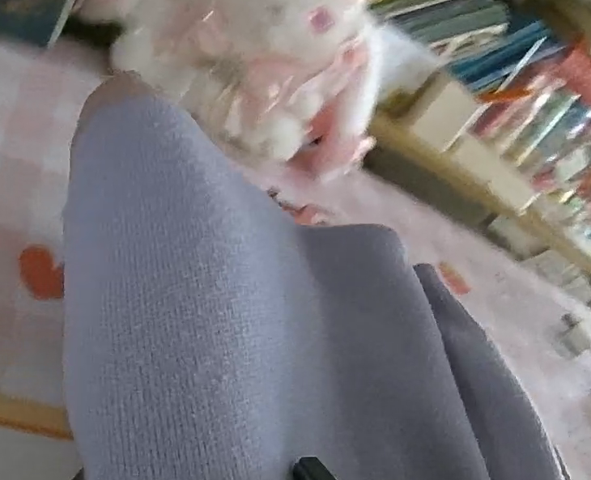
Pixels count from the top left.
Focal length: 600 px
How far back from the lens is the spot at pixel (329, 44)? ~413 mm
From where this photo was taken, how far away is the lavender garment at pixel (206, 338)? ~138 mm
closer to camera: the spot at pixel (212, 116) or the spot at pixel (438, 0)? the spot at pixel (212, 116)
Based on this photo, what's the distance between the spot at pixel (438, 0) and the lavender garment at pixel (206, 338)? ~533 mm
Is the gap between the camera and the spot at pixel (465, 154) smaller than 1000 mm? yes
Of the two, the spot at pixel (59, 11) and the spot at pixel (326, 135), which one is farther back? the spot at pixel (326, 135)
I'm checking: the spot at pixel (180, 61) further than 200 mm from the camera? yes
